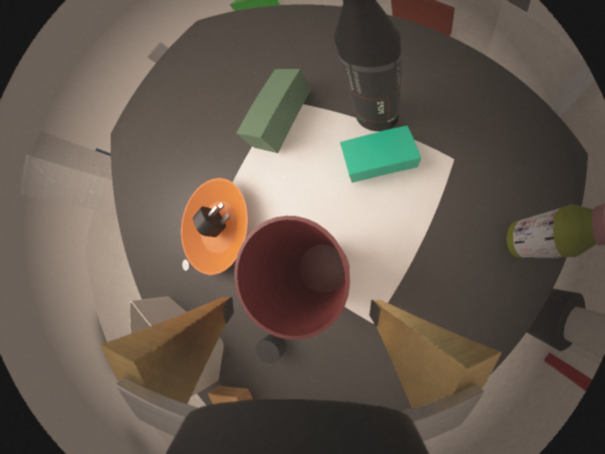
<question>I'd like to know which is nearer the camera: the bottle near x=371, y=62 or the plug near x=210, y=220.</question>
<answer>The bottle.</answer>
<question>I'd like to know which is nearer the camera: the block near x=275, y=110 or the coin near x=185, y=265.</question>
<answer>The block.</answer>
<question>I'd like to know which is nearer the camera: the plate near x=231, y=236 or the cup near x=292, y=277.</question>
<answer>The cup.</answer>
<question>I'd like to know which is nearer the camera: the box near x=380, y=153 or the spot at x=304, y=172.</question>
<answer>The box near x=380, y=153.</answer>
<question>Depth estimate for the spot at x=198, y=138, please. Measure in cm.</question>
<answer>36.1 centimeters.</answer>
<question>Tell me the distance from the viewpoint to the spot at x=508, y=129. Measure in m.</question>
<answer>0.162 meters.</answer>
